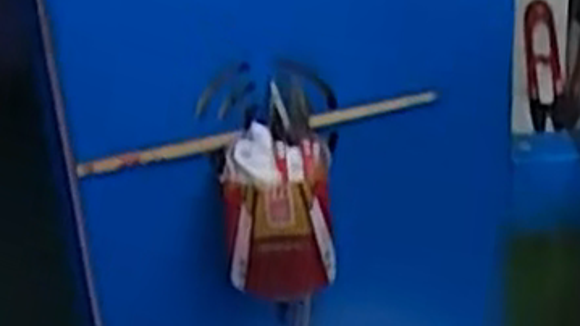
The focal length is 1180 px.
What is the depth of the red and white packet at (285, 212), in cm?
71.6
